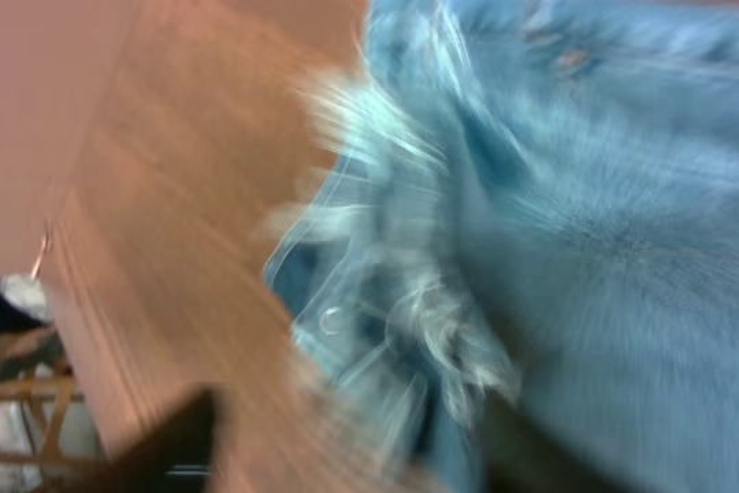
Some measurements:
What's the horizontal offset of the jeans at [531, 254] from the tool tip in this view? Answer in a sentence. -> It's 9.1 cm right.
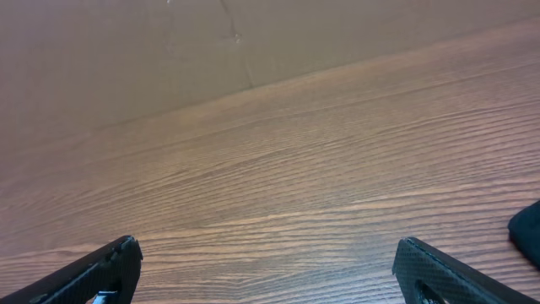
What's the horizontal offset of the black garment at [524, 225] from the tool tip in this view? Answer in a sentence. -> It's 21.0 cm right.
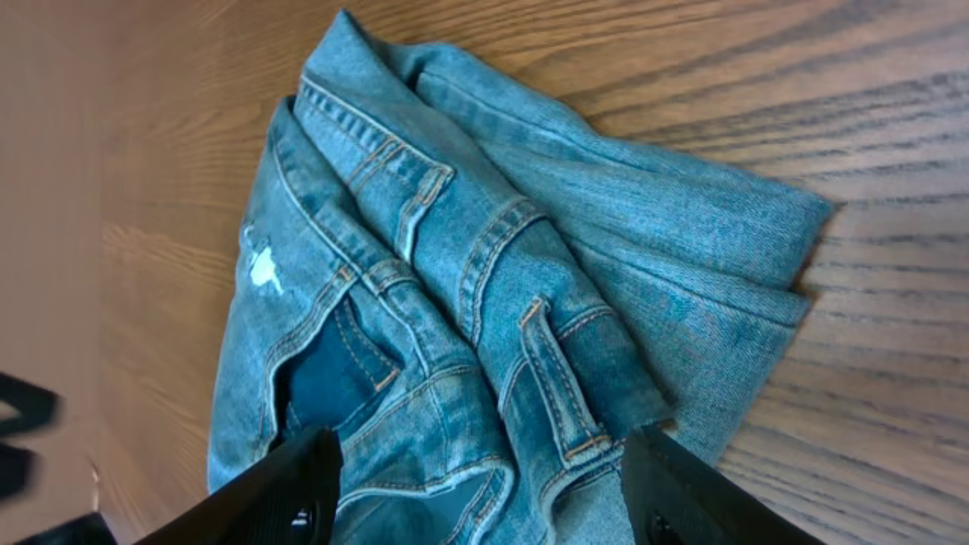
What's the horizontal offset of the pocket at [335, 379] from the tool tip in this view? Answer in a sentence. -> It's 5.8 cm left.
